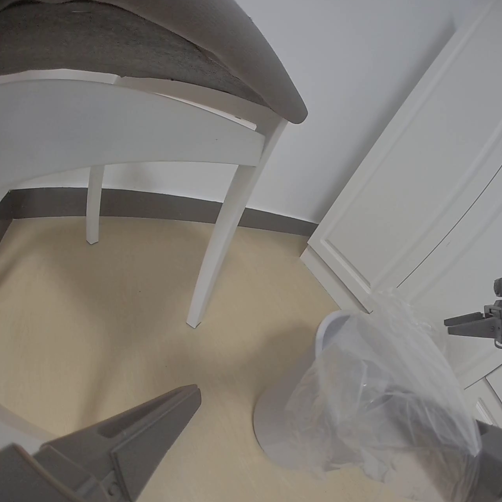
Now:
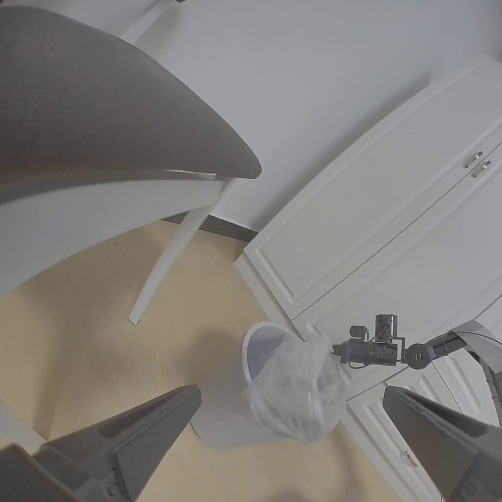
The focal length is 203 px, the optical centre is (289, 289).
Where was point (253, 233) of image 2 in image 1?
[315, 224]
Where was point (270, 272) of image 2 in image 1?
[340, 261]
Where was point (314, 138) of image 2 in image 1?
[359, 110]
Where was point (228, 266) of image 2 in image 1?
[293, 262]
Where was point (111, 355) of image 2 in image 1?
[166, 361]
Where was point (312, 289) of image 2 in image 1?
[391, 273]
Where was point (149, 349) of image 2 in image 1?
[210, 353]
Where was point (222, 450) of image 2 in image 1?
[293, 469]
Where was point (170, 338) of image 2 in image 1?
[233, 341]
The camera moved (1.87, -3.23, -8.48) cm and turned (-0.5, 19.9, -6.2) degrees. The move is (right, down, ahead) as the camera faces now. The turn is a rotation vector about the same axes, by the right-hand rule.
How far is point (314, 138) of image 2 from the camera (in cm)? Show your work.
In image 1: (359, 110)
Lens distortion: too large to triangulate
Estimated depth ~ 82.1 cm
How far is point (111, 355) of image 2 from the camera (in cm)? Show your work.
In image 1: (166, 361)
Lens distortion: too large to triangulate
Estimated depth ~ 32.0 cm
